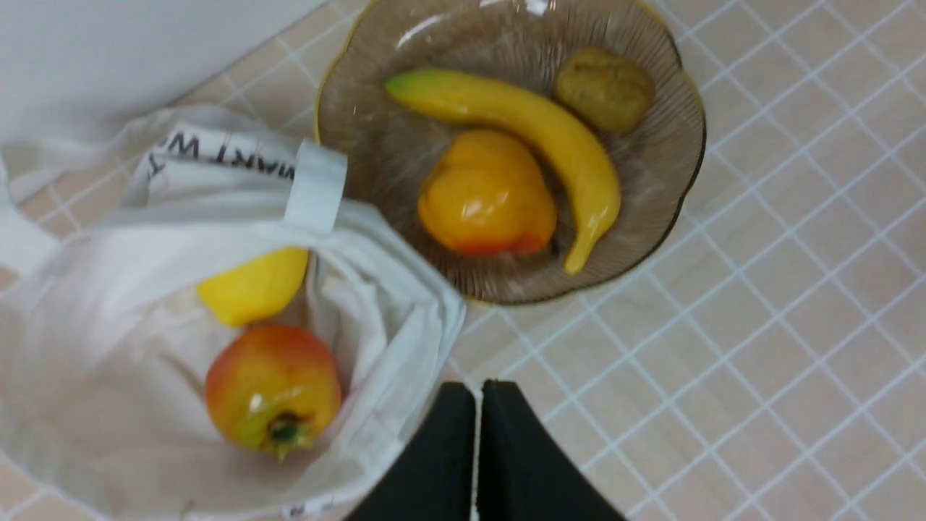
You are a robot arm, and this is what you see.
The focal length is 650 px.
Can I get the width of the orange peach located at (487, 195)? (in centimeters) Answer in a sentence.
For the orange peach located at (487, 195), the width is 8.2 centimeters.

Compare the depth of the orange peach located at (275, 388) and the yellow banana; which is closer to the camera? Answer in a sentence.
When the orange peach located at (275, 388) and the yellow banana are compared by distance to the camera, the closer is the orange peach.

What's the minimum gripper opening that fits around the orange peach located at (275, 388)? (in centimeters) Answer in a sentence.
A gripper closing on the orange peach located at (275, 388) needs an opening of about 7.0 centimeters.

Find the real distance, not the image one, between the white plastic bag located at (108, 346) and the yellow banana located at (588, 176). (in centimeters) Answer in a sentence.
Going straight from the white plastic bag located at (108, 346) to the yellow banana located at (588, 176) covers 31.2 centimeters.

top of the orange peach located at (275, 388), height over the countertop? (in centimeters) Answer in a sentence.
Measured up from the countertop, the highest point of the orange peach located at (275, 388) is at 8.0 centimeters.

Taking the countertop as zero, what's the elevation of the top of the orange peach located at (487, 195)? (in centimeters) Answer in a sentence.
The top of the orange peach located at (487, 195) is 7.4 centimeters above the countertop.

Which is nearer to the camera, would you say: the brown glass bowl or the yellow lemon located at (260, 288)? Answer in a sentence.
Of the brown glass bowl and the yellow lemon located at (260, 288), the lower depth value goes to the yellow lemon.

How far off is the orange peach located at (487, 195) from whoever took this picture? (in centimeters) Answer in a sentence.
The estimated depth of the orange peach located at (487, 195) from the camera is 37.3 centimeters.

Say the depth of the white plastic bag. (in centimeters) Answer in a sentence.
From the lens, the white plastic bag is about 39.5 centimeters away.

